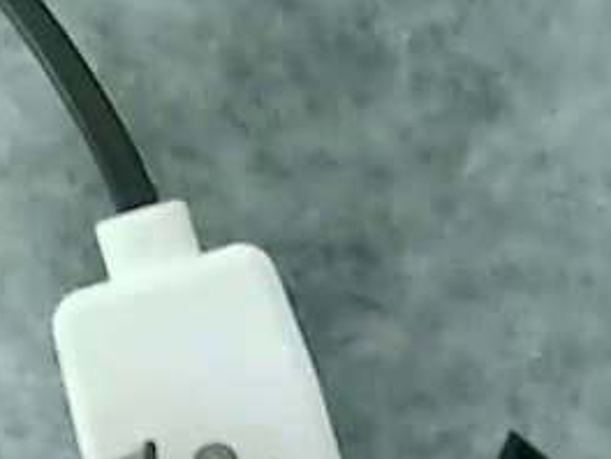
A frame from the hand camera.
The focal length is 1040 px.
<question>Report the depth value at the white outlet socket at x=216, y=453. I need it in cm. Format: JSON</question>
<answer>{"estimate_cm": 12.1}</answer>
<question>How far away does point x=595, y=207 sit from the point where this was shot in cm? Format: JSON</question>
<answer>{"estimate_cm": 14.1}</answer>
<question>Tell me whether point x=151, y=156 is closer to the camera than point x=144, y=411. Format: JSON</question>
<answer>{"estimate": false}</answer>
